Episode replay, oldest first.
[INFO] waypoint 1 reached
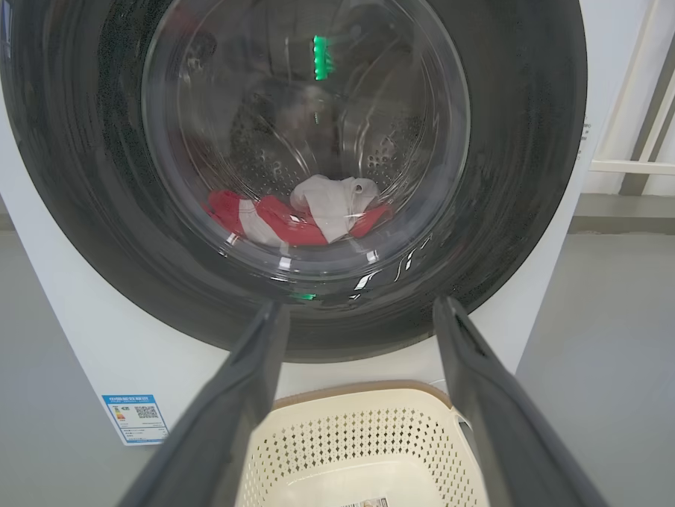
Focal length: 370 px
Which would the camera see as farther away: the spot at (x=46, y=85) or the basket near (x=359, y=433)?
the basket near (x=359, y=433)
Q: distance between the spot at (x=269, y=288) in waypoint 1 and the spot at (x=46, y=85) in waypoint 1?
around 0.246 metres
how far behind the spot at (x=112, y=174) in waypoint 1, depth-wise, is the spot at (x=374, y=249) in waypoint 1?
around 0.089 metres
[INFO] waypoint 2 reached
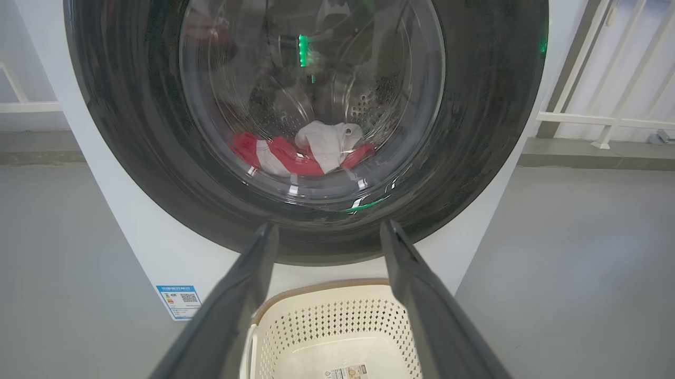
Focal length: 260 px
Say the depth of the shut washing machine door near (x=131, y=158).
around 0.277 metres
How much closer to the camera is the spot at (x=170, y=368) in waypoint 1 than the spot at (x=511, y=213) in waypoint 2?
0.414 metres
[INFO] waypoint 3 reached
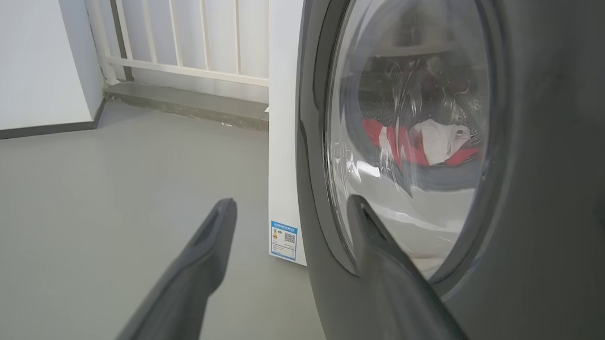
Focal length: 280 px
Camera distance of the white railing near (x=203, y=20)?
around 1.088 metres
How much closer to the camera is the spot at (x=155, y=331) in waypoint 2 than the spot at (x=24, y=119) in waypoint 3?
0.588 metres
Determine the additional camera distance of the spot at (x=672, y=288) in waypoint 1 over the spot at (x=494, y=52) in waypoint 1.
around 0.630 metres
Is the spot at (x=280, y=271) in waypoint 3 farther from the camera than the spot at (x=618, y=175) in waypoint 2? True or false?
false
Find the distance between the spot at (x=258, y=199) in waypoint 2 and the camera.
around 0.343 metres
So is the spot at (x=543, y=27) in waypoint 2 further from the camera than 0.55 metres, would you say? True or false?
false
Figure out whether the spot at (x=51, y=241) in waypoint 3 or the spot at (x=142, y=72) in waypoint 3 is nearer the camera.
the spot at (x=51, y=241) in waypoint 3
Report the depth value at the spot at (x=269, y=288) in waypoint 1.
around 0.392 metres
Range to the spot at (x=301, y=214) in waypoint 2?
around 0.350 metres
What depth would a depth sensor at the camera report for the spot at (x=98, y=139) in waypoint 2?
around 0.288 metres
